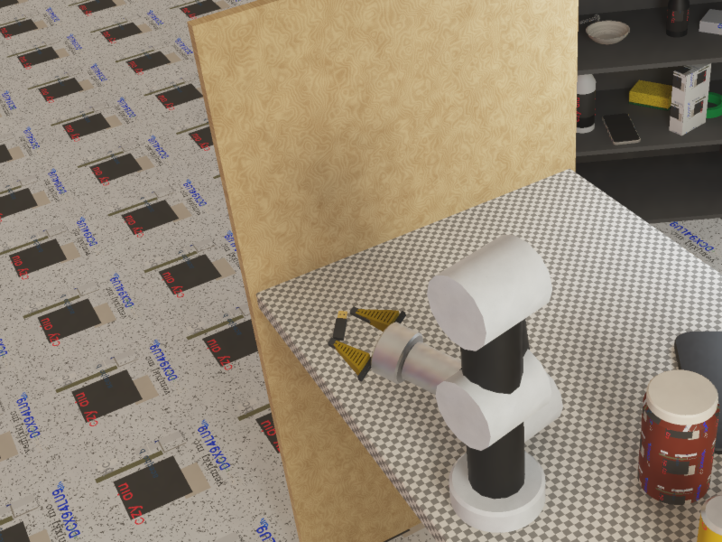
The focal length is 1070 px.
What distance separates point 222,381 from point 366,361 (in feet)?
4.033

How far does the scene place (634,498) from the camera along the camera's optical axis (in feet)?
4.128

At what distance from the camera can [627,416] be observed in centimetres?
136.3

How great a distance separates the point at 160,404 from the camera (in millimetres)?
2500

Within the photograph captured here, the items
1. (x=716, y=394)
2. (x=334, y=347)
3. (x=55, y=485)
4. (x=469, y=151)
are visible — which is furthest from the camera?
(x=55, y=485)

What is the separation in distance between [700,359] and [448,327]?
48.5 cm

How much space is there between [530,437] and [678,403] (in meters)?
0.197

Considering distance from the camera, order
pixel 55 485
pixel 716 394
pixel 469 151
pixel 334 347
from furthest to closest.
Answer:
pixel 55 485, pixel 469 151, pixel 334 347, pixel 716 394

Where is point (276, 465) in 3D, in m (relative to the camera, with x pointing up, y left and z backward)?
(-0.419, 0.182, -2.307)

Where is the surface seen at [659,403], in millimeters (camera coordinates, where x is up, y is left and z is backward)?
(-145, -327, -1175)

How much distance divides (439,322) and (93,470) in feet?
4.817

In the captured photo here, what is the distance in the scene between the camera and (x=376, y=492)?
2.030 metres

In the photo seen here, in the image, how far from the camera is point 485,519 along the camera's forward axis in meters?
1.225

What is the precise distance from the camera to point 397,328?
4.459ft

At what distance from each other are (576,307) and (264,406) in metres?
1.087

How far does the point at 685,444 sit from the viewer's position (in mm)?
1177

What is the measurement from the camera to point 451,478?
1267 millimetres

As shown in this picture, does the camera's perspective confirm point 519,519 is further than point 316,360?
No

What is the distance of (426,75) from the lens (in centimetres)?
159.5

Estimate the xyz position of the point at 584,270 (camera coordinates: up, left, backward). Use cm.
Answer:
(0.1, -33.5, -161.0)

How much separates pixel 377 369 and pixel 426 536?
0.861m

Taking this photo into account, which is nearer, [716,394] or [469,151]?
[716,394]

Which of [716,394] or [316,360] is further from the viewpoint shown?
[316,360]
